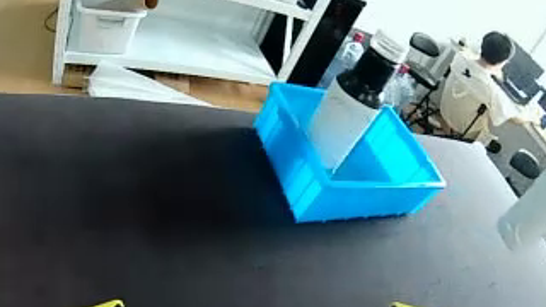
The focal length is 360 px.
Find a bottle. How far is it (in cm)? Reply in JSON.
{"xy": [350, 104], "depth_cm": 37.3}
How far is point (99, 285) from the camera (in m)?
0.26
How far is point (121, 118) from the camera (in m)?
0.40
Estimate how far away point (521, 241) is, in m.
0.37
